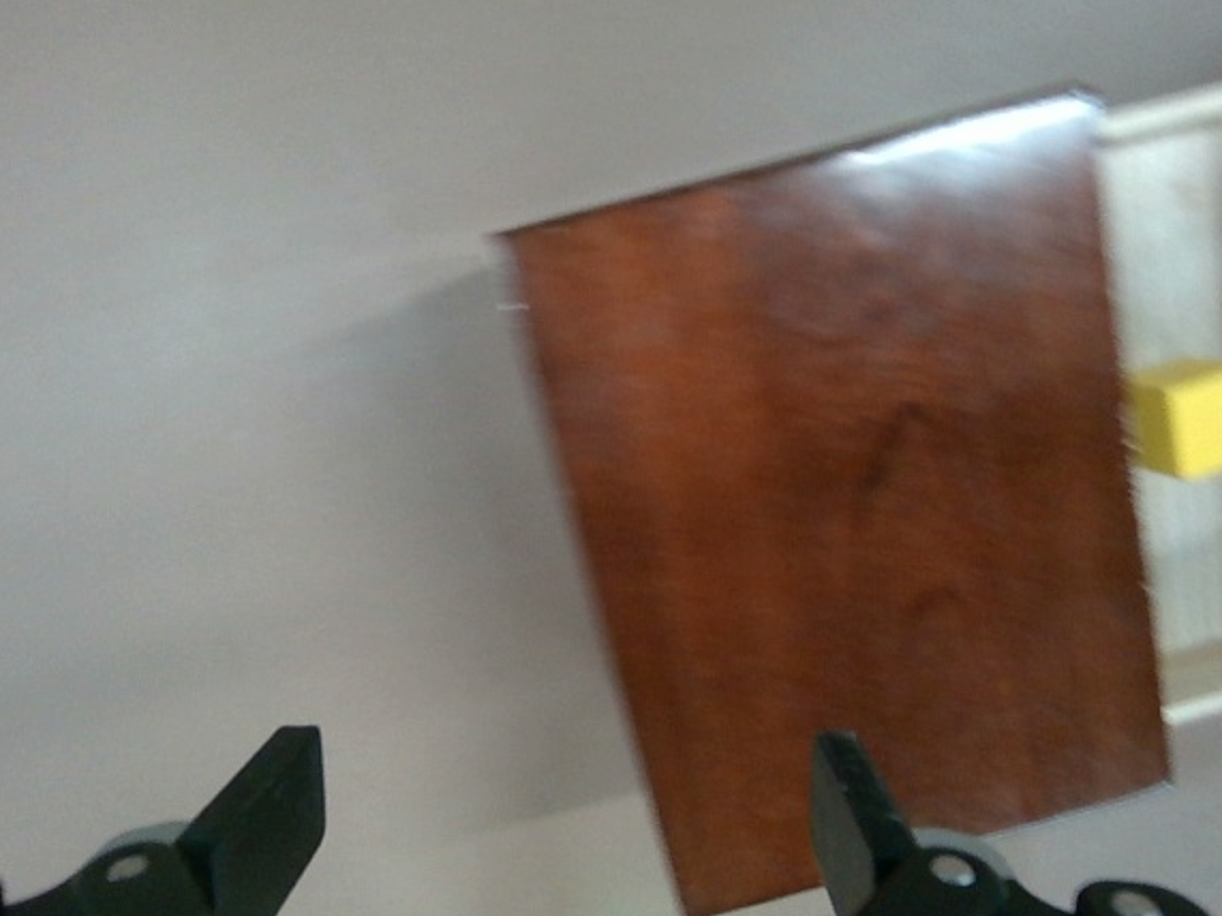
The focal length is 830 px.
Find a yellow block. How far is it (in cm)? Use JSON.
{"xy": [1199, 409], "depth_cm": 42.9}
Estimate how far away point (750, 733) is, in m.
0.395
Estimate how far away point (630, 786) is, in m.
0.635
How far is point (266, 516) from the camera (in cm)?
57.6
